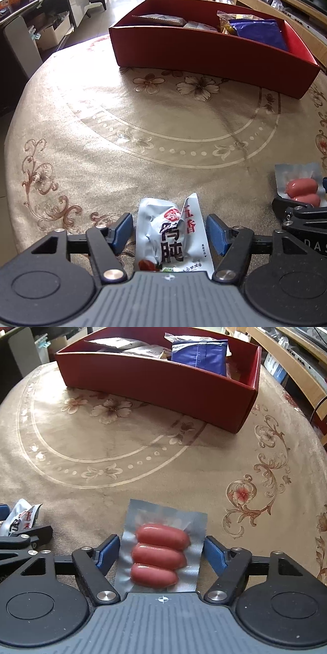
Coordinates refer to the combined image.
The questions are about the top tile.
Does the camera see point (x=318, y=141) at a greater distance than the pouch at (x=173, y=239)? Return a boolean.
true
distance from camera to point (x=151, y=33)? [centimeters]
approximately 19.4 cm
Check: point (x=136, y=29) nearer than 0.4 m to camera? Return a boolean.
true
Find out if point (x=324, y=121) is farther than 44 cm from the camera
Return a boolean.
false
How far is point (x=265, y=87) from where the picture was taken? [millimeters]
approximately 227 mm
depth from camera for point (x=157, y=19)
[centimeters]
approximately 21.6 cm
